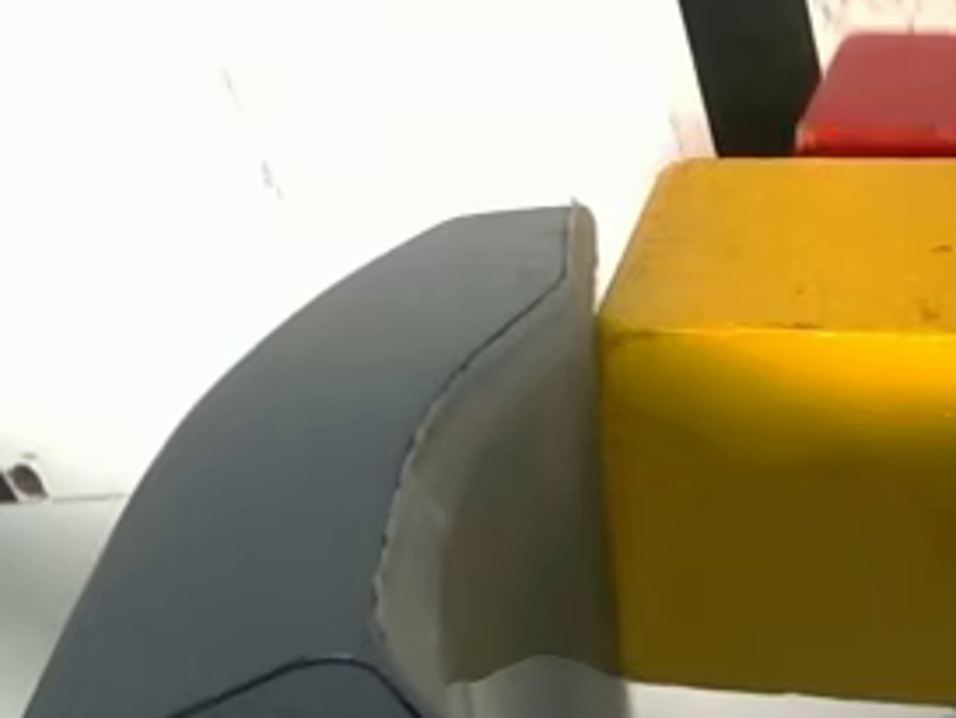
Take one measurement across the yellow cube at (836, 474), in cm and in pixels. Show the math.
Actual size: about 5.2 cm
Endpoints: (836, 155), (836, 698)
Size in the image = 698 - 155 = 543 px
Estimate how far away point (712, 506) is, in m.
0.12
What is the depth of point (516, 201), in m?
0.22
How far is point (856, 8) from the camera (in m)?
0.19
